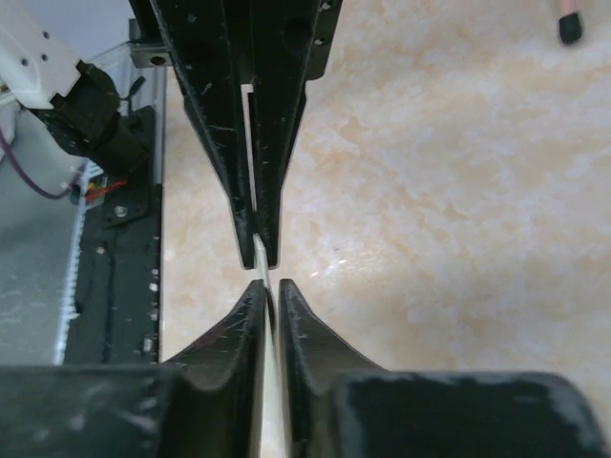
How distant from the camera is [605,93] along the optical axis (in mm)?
385

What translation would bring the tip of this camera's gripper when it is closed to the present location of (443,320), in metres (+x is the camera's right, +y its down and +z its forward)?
(0.122, 0.052, 0.187)

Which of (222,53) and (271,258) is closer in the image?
(222,53)

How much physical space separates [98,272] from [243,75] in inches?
16.80

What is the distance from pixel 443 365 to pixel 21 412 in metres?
0.329

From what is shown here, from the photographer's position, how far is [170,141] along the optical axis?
1.816 feet

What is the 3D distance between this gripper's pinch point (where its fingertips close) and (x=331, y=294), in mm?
233

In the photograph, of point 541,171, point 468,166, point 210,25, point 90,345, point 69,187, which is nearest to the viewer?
point 210,25

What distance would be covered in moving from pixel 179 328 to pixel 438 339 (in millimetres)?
246

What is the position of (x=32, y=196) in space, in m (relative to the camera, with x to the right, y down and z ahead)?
(-0.406, -0.049, 0.591)

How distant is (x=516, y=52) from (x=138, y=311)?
48.1cm

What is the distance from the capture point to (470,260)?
1.153 ft

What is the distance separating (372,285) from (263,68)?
279 mm

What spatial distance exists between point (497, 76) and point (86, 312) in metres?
0.509

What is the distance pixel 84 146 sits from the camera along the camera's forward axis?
463mm

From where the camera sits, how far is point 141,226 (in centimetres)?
48.9

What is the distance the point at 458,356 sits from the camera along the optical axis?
1.048 feet

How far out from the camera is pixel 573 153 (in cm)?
36.8

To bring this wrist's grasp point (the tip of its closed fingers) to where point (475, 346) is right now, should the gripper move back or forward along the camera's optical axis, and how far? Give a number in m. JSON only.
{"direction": "forward", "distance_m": 0.170}

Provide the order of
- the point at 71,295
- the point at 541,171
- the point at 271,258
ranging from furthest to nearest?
1. the point at 71,295
2. the point at 541,171
3. the point at 271,258

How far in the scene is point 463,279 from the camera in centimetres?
34.6

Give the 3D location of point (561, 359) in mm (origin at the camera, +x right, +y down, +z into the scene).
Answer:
(181, 92, 298)

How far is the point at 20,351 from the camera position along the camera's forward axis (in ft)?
1.491

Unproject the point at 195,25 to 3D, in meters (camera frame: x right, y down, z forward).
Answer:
(-0.029, -0.053, 0.107)

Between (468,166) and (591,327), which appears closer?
(591,327)

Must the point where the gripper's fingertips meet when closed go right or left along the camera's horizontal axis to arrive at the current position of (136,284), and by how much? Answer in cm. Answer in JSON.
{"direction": "left", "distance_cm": 17.6}

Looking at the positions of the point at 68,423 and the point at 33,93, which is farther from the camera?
the point at 33,93
